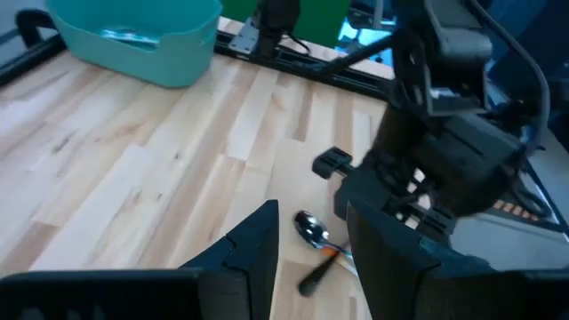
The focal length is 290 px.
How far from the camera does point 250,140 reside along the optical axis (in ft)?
1.628

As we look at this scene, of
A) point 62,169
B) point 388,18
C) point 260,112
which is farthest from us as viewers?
point 388,18

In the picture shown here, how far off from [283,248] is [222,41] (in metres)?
0.519

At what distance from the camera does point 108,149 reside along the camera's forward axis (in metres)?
0.419

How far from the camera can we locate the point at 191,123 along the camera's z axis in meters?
0.493

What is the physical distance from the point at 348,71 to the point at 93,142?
1.785 feet

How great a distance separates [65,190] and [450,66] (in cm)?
45.3

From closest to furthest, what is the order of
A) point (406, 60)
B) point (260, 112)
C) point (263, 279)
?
1. point (263, 279)
2. point (406, 60)
3. point (260, 112)

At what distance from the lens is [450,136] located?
24.3 cm

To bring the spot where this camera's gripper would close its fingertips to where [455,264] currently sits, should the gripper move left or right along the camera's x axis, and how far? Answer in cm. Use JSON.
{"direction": "right", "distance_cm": 2.5}

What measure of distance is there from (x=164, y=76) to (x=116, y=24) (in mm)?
232

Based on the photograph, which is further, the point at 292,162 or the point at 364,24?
the point at 364,24

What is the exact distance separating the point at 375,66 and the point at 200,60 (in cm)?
45.3

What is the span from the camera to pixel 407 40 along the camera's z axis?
0.810 ft

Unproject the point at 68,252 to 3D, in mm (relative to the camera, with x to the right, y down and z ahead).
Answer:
(-244, 100, 317)

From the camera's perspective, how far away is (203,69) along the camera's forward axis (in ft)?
1.875

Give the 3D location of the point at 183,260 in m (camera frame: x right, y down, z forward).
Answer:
(-0.123, 0.115, 0.340)

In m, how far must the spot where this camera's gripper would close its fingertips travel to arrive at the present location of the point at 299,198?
0.330

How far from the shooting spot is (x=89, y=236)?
1.097 ft

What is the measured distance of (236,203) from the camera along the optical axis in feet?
1.341

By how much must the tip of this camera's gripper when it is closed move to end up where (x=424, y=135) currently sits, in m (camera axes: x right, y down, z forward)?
(0.116, -0.044, 0.154)

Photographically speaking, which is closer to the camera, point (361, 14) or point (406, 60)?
point (406, 60)

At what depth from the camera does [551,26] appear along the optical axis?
2395 millimetres

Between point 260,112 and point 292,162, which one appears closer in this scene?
point 292,162

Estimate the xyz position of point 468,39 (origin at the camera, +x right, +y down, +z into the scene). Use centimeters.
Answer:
(15.4, -10.5, 24.2)

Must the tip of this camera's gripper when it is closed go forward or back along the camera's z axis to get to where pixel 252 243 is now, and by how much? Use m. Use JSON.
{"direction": "back", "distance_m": 0.039}

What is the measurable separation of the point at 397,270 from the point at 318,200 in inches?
14.83
